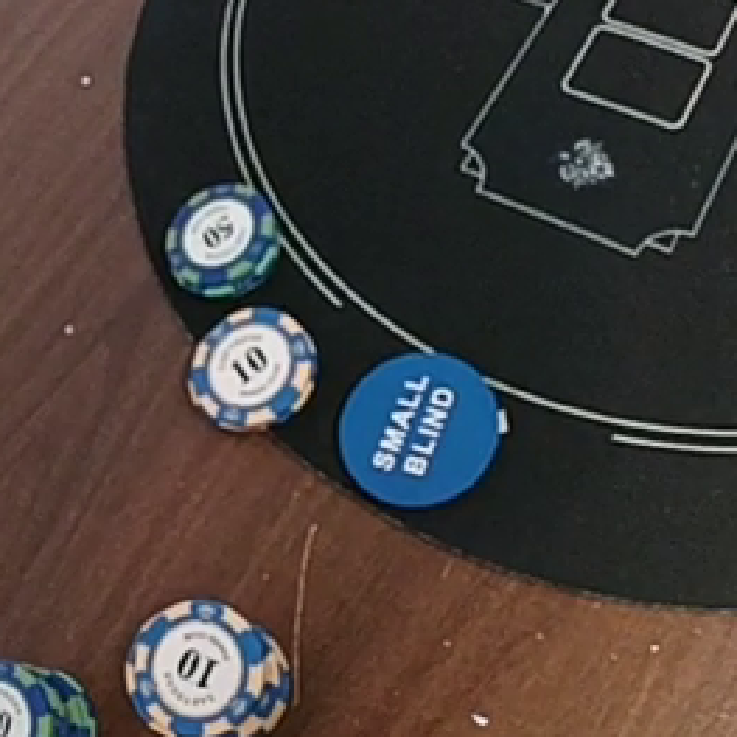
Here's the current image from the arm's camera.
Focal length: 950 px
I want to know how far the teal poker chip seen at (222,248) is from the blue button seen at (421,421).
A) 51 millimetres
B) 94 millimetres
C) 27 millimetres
B
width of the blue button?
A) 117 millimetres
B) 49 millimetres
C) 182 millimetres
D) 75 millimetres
B
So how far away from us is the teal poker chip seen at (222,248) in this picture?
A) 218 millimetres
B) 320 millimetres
B
